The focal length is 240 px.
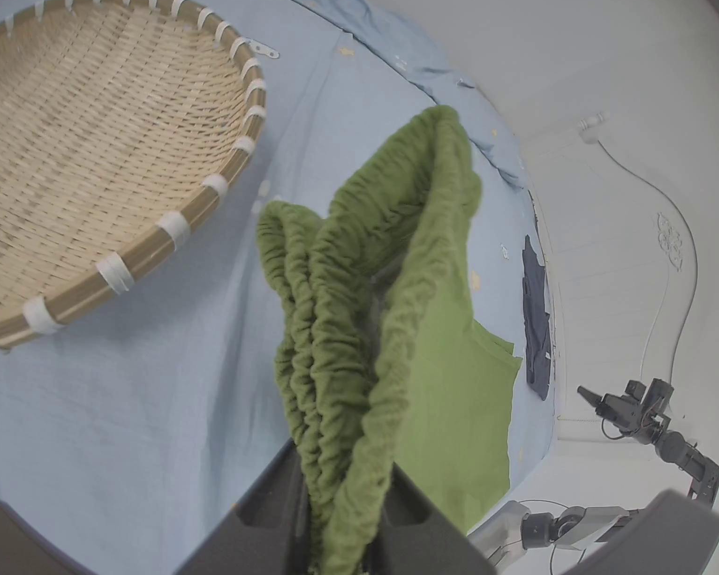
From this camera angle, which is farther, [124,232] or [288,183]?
[288,183]

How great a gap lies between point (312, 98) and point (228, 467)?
14.49 inches

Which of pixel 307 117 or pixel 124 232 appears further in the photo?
pixel 307 117

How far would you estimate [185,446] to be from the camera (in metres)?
0.107

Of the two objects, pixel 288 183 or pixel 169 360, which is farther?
pixel 288 183

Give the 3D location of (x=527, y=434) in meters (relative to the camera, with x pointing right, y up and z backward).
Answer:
(0.432, -0.353, -0.484)

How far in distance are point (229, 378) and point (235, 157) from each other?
0.129 m

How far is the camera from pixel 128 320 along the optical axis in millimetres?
105

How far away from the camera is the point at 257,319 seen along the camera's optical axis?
0.158m

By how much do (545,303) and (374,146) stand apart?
33.58 inches

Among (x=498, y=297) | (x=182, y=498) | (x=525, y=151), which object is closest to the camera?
(x=182, y=498)

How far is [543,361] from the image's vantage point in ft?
1.897

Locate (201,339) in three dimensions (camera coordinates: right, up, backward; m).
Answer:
(-0.098, -0.031, -0.131)

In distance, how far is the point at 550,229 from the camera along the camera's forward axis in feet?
3.099

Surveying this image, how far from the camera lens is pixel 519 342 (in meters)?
0.504

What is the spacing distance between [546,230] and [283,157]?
1.197 metres

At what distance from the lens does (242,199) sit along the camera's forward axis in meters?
0.167

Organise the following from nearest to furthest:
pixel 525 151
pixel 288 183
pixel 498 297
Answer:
pixel 288 183 < pixel 498 297 < pixel 525 151

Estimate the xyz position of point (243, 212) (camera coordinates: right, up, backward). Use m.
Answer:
(-0.085, 0.057, -0.166)

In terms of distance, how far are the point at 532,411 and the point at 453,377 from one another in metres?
0.484

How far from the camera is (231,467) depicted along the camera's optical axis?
121 millimetres

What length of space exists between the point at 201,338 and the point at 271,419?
0.074 metres

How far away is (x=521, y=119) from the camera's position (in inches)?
48.62
